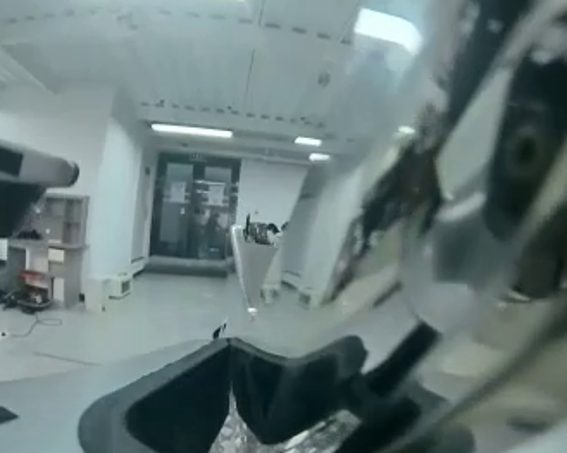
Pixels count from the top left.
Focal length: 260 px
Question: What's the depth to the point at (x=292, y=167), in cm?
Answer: It's about 478.8 cm away.

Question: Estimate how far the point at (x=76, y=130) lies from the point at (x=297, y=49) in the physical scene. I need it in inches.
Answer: ~112.6 in

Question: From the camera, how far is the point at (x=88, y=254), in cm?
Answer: I'd say 278.8 cm.

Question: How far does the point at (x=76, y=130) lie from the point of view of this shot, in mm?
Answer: It's about 2654 mm away.

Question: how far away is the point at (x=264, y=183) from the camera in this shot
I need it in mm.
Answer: The camera is 4689 mm from the point at (x=264, y=183).

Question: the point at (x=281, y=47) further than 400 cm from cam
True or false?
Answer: false

